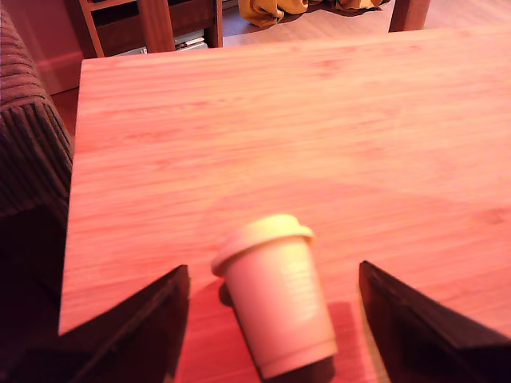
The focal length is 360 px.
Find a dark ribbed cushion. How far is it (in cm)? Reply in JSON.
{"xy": [28, 152], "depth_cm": 42.2}
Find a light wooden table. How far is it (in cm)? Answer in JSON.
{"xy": [319, 120], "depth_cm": 19.8}
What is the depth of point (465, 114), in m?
0.206
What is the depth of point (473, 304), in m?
0.137
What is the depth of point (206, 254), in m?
0.145
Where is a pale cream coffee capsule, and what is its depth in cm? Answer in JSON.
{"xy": [275, 307], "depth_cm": 10.6}
